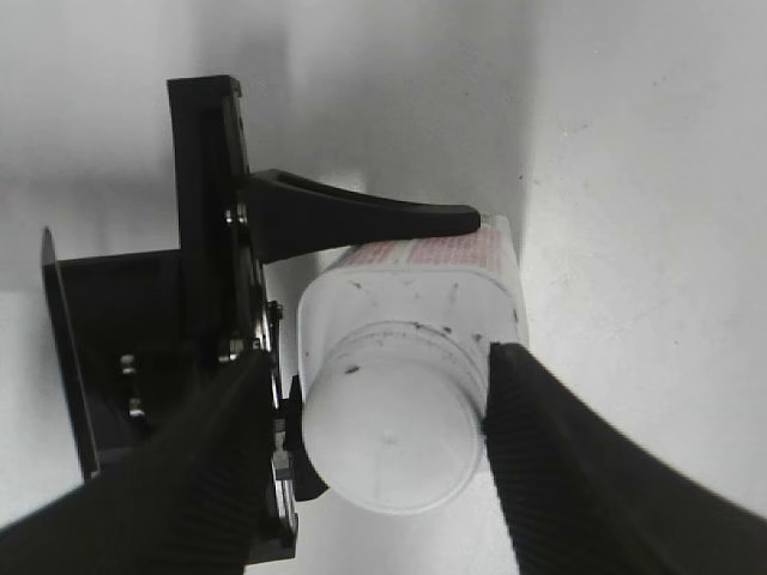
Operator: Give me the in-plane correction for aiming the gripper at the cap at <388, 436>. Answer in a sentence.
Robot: The end effector points straight at the cap at <388, 436> after shifting 2 mm right and 8 mm down.
